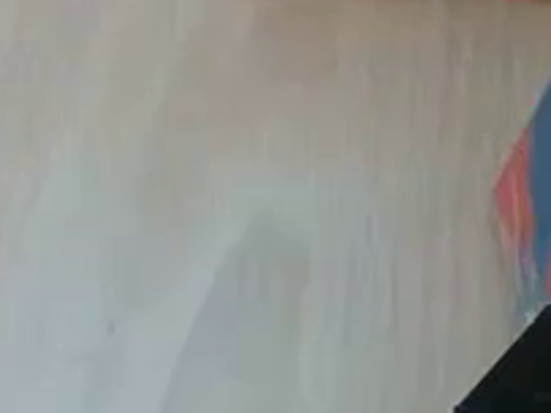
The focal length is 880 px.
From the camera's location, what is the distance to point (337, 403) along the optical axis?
0.583 ft

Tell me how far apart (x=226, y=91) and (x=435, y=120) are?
4.6 cm

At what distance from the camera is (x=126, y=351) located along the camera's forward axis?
18.6cm

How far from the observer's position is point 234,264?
0.620 feet

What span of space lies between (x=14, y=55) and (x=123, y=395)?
0.08m

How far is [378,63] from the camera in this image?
0.653 ft

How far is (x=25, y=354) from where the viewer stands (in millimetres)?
189

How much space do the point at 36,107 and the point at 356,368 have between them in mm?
89

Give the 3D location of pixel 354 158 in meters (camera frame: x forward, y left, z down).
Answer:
(0.193, -0.018, -0.010)

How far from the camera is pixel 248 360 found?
18.2 centimetres

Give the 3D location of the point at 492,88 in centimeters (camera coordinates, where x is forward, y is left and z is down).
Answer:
(19.4, -4.9, -2.7)

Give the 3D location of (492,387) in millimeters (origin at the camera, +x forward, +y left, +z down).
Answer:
(77, -19, 16)

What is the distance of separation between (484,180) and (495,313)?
2.9 cm

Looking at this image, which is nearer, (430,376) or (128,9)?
(430,376)

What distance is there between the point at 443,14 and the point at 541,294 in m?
0.08

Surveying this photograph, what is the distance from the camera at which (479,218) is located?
0.19m

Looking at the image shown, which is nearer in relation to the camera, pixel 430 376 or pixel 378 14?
pixel 430 376

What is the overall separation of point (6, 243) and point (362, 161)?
0.07m

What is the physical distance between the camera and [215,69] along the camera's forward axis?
20.3 cm

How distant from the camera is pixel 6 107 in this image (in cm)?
20.6
